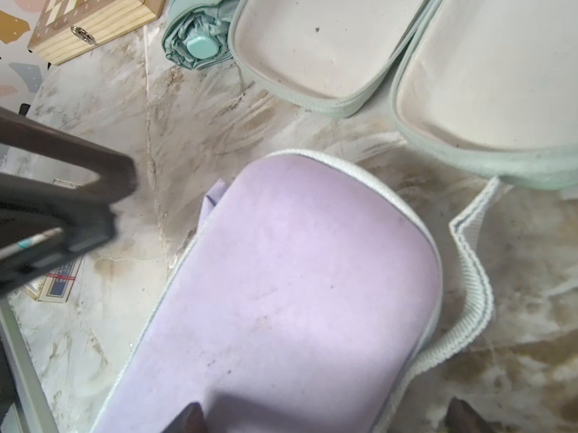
The spot at pixel (63, 376) is at a depth of 247 millimetres.
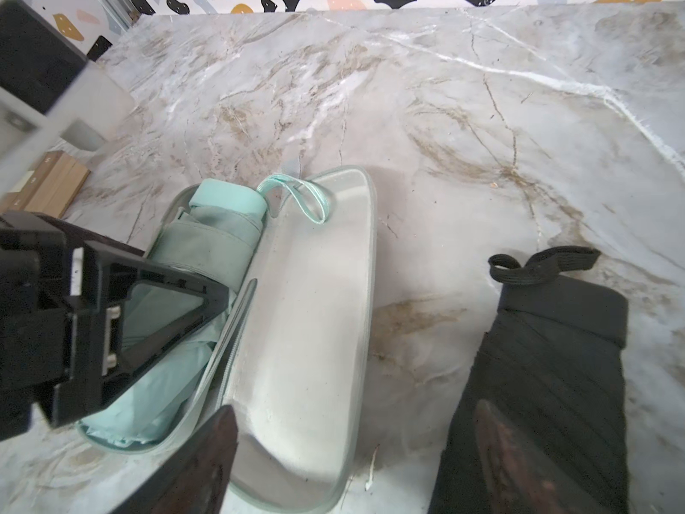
The spot at pixel (368, 118) is at a depth of 261 millimetres.
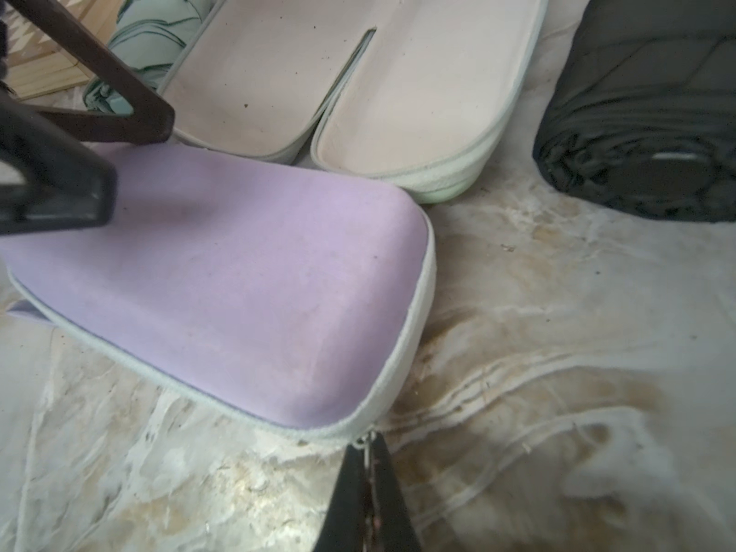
The spot at pixel (288, 306) is at a depth of 85 millimetres.
